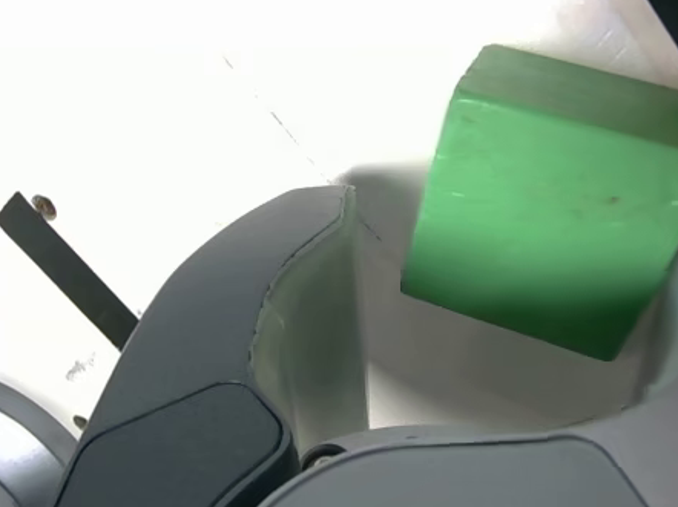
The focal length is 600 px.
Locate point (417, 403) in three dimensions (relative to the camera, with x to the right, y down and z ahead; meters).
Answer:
(0.024, 0.045, 0.178)

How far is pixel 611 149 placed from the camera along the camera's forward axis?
8.9 centimetres

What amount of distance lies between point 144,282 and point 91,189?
3.4 cm

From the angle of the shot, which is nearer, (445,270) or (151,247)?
(445,270)

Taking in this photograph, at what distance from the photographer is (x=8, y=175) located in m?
0.192

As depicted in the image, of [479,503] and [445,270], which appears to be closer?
[479,503]

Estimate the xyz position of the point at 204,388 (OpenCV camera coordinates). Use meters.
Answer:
(-0.016, 0.017, 0.074)

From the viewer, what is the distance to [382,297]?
16.4cm

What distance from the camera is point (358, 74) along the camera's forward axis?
0.447ft

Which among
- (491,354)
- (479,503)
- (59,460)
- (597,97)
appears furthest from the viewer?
(59,460)

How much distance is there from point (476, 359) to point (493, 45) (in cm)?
8.3

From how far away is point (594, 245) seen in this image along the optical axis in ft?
0.315

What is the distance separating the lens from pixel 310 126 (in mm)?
147

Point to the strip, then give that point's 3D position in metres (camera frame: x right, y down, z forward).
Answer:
(68, 270), at (-0.092, 0.006, 0.203)

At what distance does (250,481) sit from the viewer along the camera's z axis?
2.49 inches

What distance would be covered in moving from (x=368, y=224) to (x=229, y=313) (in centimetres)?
7.6

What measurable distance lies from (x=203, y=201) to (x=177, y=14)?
5.0 centimetres

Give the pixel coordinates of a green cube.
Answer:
[559, 215]

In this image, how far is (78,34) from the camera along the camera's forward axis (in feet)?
0.516
